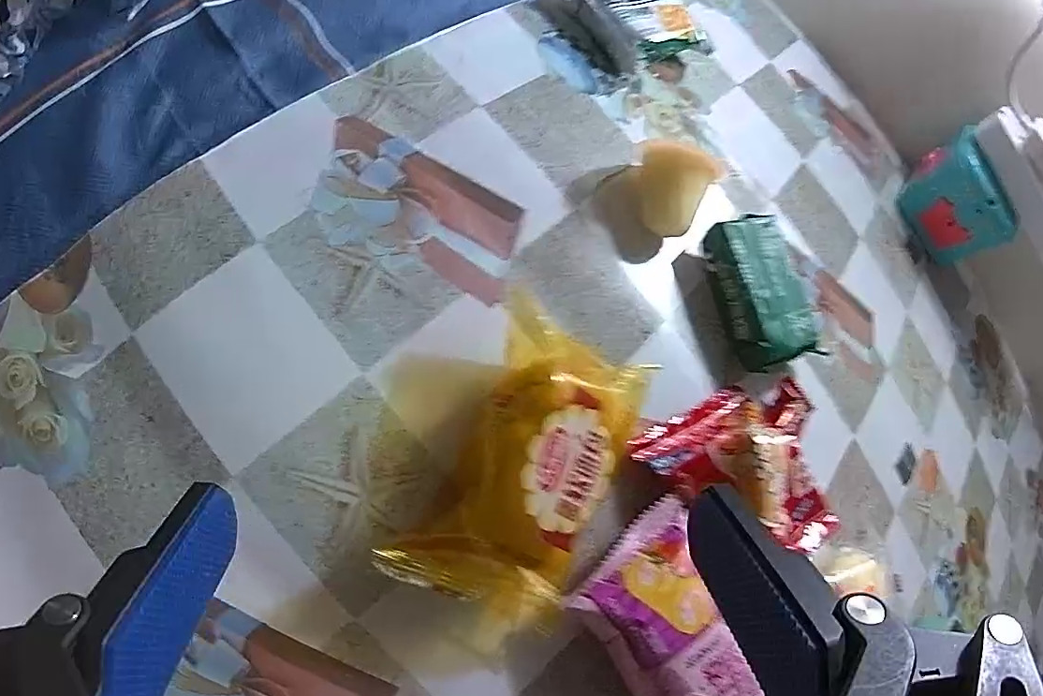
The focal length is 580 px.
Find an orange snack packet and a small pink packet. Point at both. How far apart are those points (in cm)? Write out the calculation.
Orange snack packet: at (546, 444), depth ≈ 17.5 cm
Small pink packet: at (645, 600), depth ≈ 18.1 cm
Gap across the image ≈ 7.2 cm
Depth gap = 18.1 − 17.5 = 0.6 cm
Total distance = √(gap across the image² + depth gap²) = √(7.2² + 0.6²) = 7.2 cm
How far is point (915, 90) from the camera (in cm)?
32.9
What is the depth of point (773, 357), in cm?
23.8
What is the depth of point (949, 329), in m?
0.33
